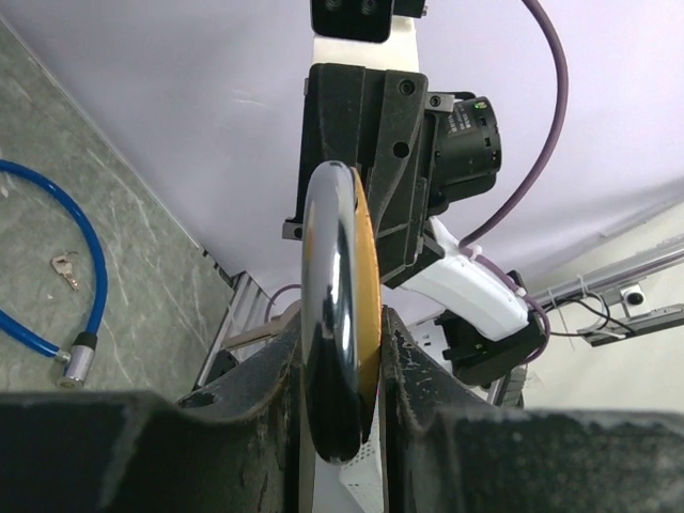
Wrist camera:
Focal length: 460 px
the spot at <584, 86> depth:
69 centimeters
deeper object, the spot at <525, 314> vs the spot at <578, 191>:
The spot at <578, 191>
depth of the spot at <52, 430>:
3 centimeters
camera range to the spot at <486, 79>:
67 centimeters
